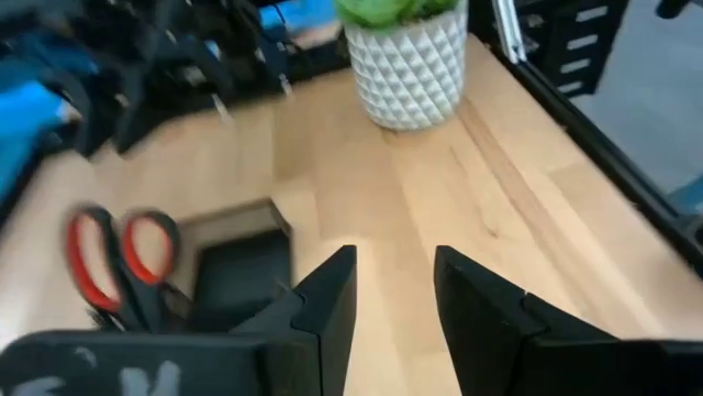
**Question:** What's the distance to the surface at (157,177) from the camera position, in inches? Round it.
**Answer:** about 19 in

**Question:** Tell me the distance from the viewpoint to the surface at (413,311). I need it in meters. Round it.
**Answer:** about 0.30 m

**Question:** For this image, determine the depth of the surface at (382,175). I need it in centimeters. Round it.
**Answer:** about 40 cm

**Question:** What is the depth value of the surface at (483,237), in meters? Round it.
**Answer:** about 0.33 m

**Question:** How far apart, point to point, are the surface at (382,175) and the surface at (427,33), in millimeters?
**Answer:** about 150 mm

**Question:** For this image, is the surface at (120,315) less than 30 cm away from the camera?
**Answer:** yes

